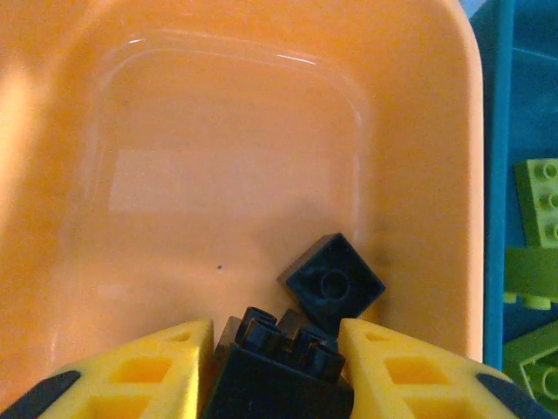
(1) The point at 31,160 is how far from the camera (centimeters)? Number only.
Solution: 12.8
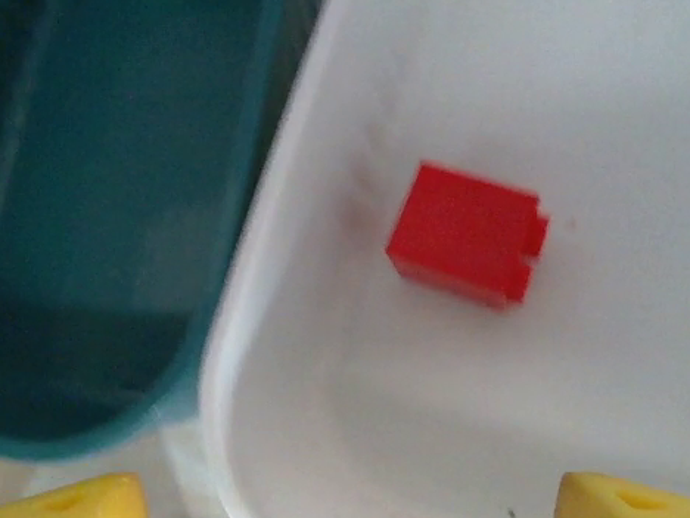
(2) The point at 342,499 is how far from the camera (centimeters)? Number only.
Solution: 19.3
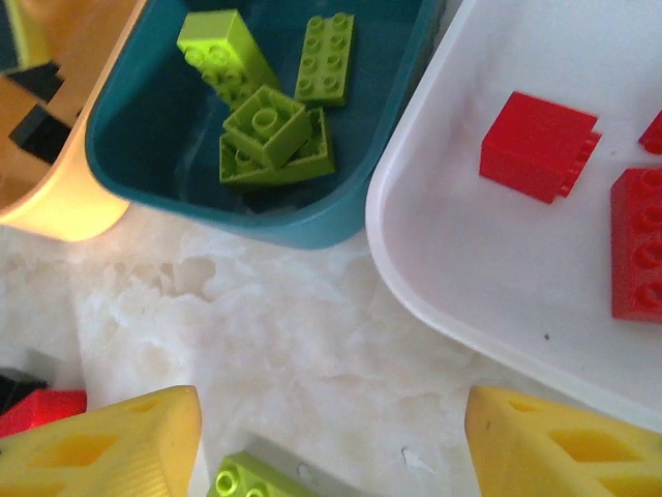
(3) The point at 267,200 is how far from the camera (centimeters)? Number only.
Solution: 24.4
